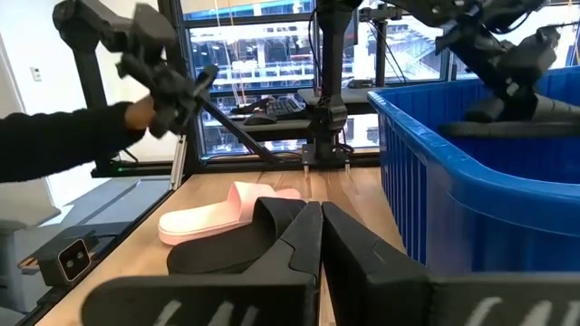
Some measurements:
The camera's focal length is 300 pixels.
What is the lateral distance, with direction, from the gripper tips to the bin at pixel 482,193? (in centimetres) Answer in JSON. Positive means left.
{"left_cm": -7.9}

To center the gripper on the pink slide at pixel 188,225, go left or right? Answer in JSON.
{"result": "left"}

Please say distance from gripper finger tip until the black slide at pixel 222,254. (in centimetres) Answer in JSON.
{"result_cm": 31.8}

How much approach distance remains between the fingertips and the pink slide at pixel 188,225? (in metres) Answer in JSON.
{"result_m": 0.317}

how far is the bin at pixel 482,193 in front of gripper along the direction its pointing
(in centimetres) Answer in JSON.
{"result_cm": 3.1}

